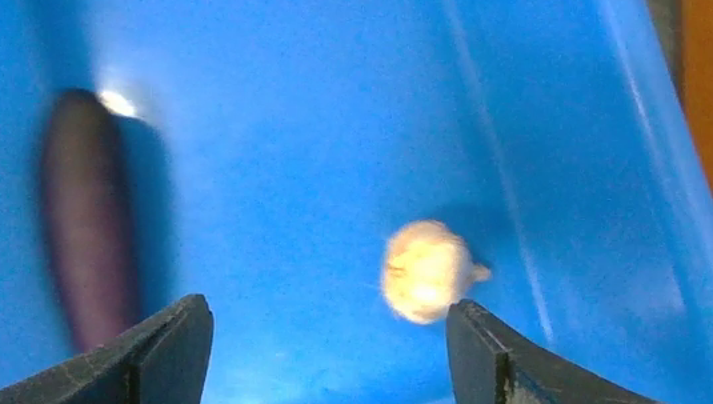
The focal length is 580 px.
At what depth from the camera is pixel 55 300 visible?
0.283 m

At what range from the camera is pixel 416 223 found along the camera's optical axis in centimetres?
29.0

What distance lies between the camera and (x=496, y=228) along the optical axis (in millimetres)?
312

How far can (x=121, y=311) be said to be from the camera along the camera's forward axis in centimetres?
28.5

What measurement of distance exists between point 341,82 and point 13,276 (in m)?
0.193

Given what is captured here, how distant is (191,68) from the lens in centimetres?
33.3

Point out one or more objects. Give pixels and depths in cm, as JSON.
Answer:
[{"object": "purple eggplant", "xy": [91, 222], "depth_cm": 28.3}, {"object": "beige bulb", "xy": [428, 271], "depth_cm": 26.7}]

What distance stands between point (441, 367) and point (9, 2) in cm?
30.7

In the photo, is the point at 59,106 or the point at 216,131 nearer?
the point at 59,106

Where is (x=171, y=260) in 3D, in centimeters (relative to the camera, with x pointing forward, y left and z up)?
(31.7, 10.3, -3.3)

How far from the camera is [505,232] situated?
311 millimetres

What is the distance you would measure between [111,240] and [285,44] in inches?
5.65

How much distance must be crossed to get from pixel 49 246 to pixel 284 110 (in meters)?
0.140

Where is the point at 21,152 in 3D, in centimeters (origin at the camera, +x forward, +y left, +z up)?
(28.9, 16.8, 2.5)

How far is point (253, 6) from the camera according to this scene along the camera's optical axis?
13.24 inches

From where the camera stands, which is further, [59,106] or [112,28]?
[112,28]

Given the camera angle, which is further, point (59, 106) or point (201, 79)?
point (201, 79)

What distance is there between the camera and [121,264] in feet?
0.946
